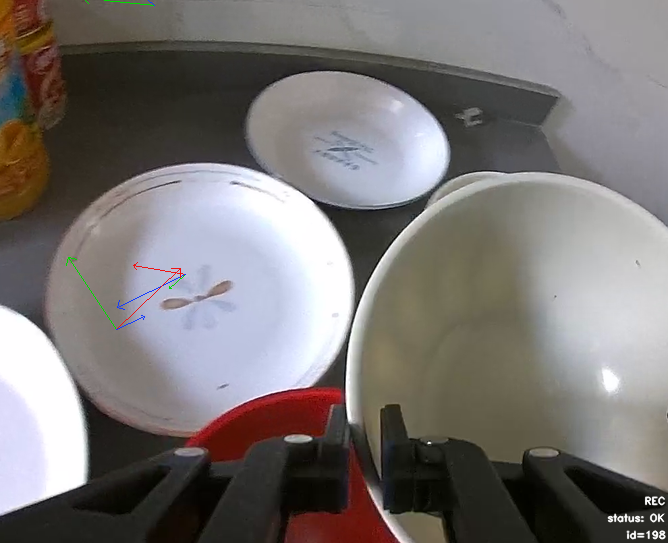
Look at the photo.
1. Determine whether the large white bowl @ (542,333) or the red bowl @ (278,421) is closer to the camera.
large white bowl
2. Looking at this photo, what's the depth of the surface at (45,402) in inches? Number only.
10.0
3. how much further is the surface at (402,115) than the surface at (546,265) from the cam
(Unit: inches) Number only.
10.6
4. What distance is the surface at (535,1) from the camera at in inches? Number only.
15.8
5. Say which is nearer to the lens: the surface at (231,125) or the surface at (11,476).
surface at (11,476)
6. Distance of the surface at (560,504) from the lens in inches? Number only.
2.7
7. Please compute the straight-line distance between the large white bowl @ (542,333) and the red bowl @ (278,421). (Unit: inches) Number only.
5.1
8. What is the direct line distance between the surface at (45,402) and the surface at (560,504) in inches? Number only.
11.1
